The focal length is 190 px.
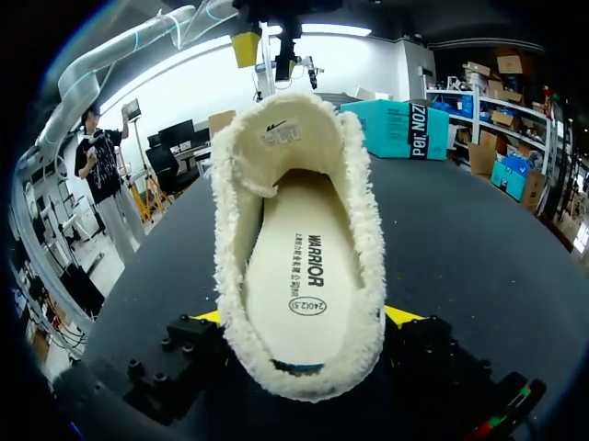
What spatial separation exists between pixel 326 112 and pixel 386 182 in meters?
0.224

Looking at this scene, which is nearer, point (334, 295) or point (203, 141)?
point (334, 295)

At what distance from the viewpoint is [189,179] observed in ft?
6.260

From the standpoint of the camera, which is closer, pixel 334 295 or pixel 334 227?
pixel 334 295

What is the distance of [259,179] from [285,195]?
0.033 m

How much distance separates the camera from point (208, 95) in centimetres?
223.9

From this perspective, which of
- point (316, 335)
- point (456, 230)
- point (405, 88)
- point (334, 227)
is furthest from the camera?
point (405, 88)

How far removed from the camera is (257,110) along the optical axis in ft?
0.302

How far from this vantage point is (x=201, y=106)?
7.554 ft

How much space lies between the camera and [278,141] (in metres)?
0.118

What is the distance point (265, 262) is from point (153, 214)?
325.6 cm

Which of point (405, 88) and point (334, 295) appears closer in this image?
point (334, 295)

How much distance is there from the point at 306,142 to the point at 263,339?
118mm

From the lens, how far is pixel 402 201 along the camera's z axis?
0.740ft

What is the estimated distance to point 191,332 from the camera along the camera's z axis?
2.27 inches

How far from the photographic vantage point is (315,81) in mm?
1450

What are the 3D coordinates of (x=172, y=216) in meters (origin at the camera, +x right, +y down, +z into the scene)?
(-0.223, -0.030, 0.263)

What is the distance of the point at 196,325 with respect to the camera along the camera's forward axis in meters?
0.063

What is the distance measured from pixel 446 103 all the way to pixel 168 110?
4.682 m

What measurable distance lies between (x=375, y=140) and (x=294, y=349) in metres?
0.467

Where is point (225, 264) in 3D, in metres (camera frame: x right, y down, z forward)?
(-0.036, 0.013, 0.078)

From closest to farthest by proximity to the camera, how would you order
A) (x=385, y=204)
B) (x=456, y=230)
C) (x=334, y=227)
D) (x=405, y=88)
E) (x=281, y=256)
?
1. (x=281, y=256)
2. (x=334, y=227)
3. (x=456, y=230)
4. (x=385, y=204)
5. (x=405, y=88)

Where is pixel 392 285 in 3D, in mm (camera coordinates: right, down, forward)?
(60, 36, 124)
